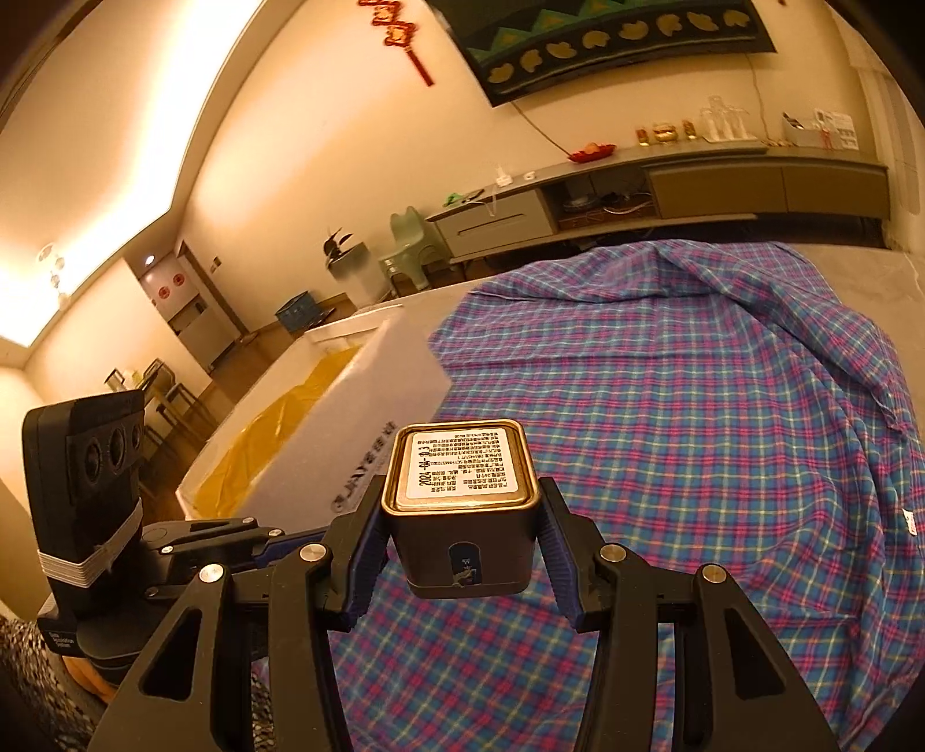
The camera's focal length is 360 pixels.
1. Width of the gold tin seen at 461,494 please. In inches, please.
approx. 1.7 in
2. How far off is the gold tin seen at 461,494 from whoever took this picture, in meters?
approx. 0.101 m
